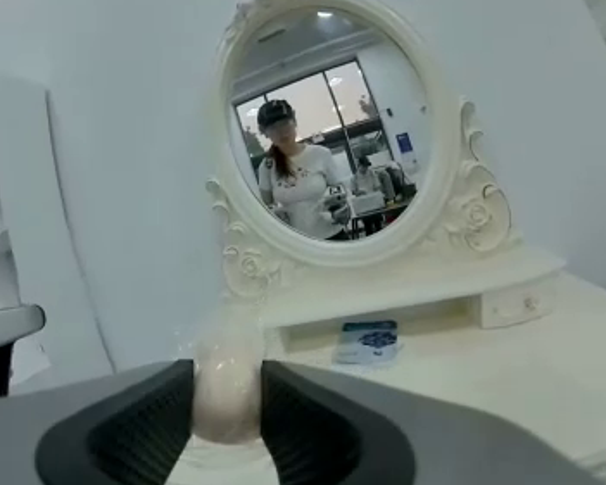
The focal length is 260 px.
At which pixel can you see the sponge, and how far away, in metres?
[227,389], 0.099 metres

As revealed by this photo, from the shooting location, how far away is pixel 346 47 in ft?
1.79

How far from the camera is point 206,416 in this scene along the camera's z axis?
95 millimetres

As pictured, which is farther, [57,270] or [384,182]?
[57,270]

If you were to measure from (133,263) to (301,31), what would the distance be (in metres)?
0.83

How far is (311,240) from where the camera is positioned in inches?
23.53

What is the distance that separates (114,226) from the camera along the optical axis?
0.71 m

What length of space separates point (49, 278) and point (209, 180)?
0.72 m

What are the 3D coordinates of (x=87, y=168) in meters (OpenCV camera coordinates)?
(-0.744, -0.267, 0.688)

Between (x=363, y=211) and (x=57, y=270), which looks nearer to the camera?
(x=363, y=211)

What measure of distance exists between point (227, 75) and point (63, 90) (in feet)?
2.56

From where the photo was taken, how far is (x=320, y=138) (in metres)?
0.59

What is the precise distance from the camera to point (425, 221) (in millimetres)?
549

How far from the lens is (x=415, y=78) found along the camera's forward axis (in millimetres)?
533

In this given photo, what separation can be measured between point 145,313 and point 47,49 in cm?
128.0

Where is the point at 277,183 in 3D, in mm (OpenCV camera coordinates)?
(-58, -139, 610)

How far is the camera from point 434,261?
56.2 centimetres
